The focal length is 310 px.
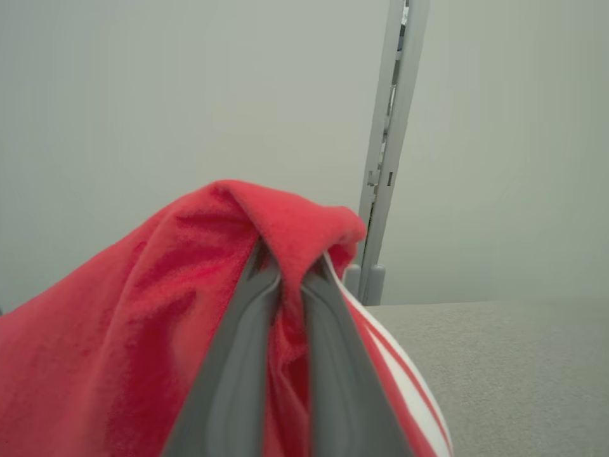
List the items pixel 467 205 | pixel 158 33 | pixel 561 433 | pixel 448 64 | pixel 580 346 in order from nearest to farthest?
pixel 561 433, pixel 580 346, pixel 158 33, pixel 448 64, pixel 467 205

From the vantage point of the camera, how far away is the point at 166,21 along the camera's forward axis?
1.791 feet

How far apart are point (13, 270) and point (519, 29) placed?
1.30 m

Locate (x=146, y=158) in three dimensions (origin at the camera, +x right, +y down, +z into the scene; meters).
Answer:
(-0.350, -0.156, 0.649)

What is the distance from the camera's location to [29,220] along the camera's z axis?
67.0 cm

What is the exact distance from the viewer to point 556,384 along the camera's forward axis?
1.293 ft

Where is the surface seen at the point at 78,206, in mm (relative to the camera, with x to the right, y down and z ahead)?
(-532, -51, 672)

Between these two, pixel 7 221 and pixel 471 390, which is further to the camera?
pixel 7 221

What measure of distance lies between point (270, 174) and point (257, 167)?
0.03 meters

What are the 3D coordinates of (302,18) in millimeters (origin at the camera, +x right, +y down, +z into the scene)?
(-2, -406, 576)

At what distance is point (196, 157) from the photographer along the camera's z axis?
2.175 ft

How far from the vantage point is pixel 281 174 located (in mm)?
705

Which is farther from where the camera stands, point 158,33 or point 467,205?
point 467,205

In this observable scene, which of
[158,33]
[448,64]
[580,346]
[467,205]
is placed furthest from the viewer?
[467,205]

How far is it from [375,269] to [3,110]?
94.2cm

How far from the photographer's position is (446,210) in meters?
0.80

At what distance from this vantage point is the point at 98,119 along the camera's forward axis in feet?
1.97

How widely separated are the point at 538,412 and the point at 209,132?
0.69 m

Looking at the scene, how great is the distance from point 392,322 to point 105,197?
66.0 centimetres

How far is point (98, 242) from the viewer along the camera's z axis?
0.72 m

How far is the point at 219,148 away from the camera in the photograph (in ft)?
2.17

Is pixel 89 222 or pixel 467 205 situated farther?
pixel 467 205

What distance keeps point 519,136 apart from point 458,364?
58.0cm
